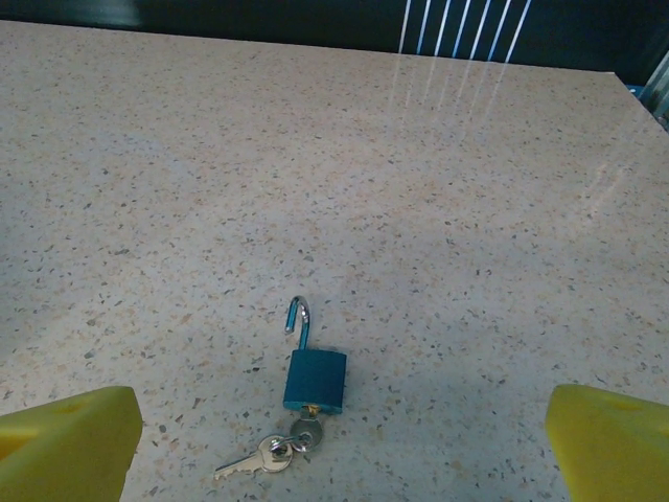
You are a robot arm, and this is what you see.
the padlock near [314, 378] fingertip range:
8.0 centimeters
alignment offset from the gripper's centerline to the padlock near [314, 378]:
1.1 centimeters left and 4.9 centimeters down
